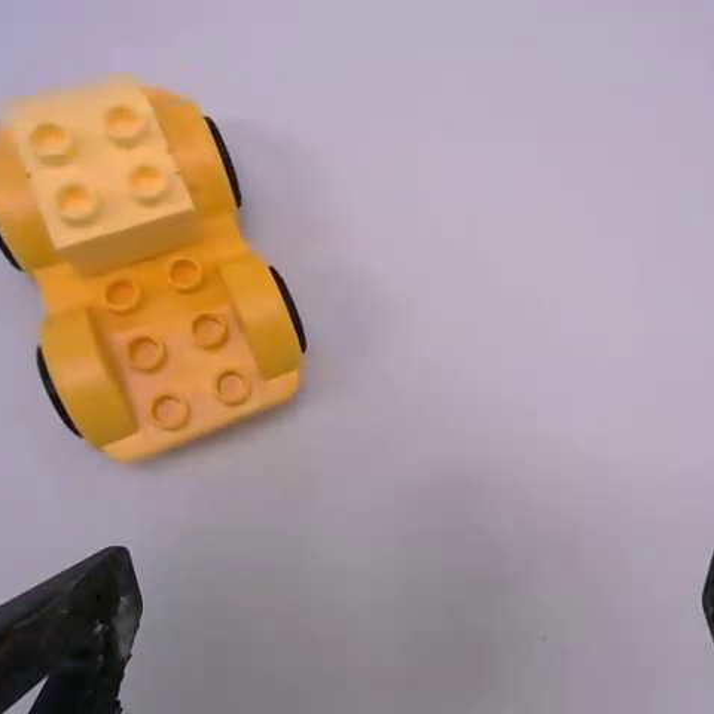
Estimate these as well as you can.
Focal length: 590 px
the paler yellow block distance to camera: 0.135 meters.
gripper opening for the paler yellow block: 0.053 meters.
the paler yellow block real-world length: 0.089 meters.
